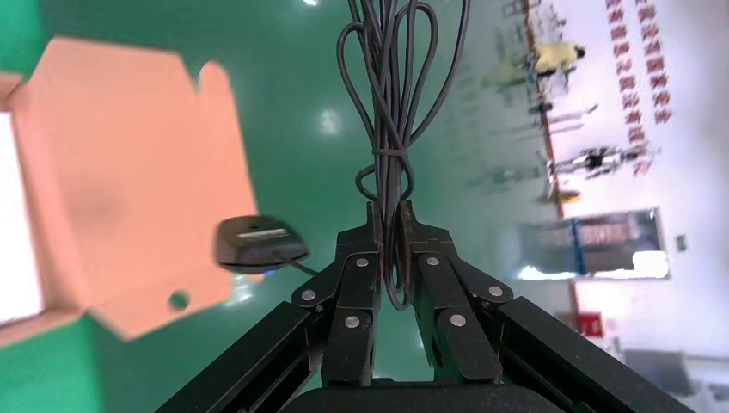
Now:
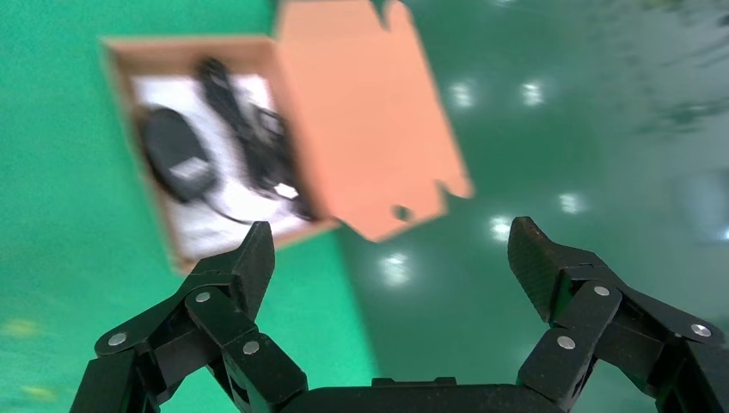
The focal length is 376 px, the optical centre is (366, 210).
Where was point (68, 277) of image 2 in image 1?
out of view
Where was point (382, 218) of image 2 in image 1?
[154, 306]
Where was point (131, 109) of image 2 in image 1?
out of view
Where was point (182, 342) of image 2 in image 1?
on the gripper
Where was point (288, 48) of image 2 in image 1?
[39, 90]
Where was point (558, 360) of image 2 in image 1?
on the gripper
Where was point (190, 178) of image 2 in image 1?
out of view
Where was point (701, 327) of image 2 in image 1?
on the gripper
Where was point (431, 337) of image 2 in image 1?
out of view
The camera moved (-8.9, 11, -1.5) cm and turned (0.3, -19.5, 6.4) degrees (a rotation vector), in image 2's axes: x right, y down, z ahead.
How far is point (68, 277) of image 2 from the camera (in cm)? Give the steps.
Same point in image 1: out of view, so can't triangulate
Depth by eye ≈ 34.1 cm
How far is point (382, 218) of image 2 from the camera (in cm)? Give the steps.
Same point in image 1: (154, 306)
Lens distortion: small
Without the rotation = (154, 306) rotated by (-0.3, 19.5, -6.4) degrees = (310, 311)
Disparity in y = 311 - 218 = 93 px
Pixels from centre = 311 - 210 = 101 px
Depth = (focal length · move down - pixels from centre · move ahead) / disparity = (376 · 11 - 101 · (-1.5)) / 93 = (4136 - (-151.5)) / 93 = 4287.5 / 93 = 46.1 cm
